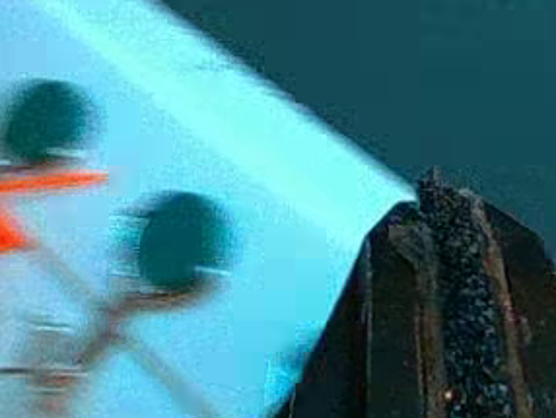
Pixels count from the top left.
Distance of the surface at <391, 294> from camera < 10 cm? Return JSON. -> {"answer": true}
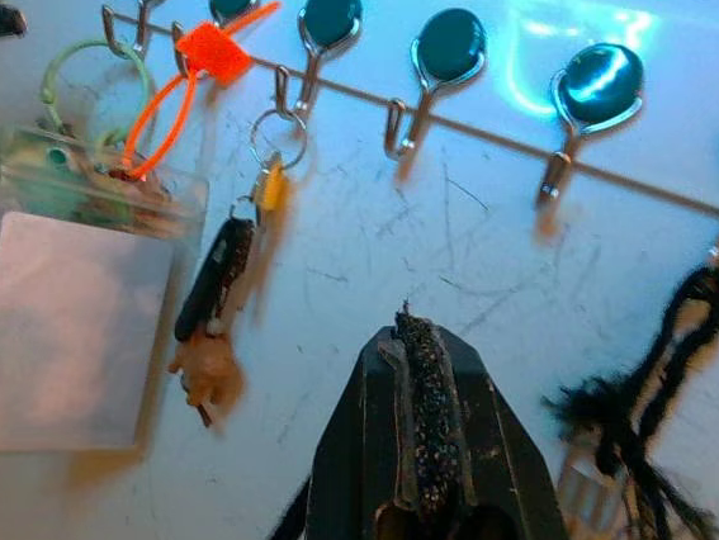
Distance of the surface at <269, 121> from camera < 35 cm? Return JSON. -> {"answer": true}
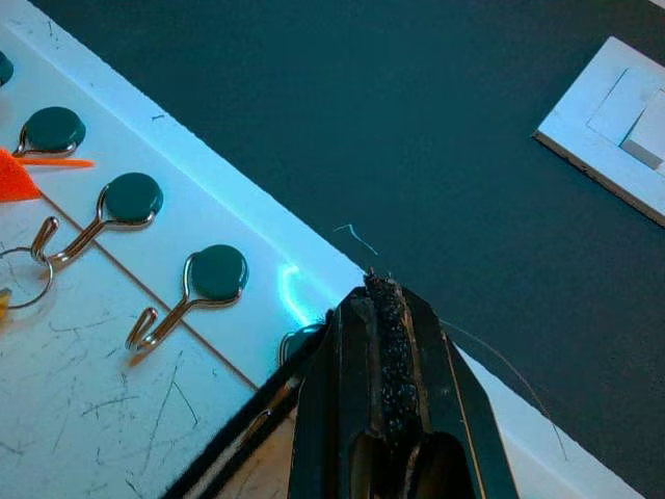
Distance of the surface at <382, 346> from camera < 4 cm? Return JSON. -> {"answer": false}
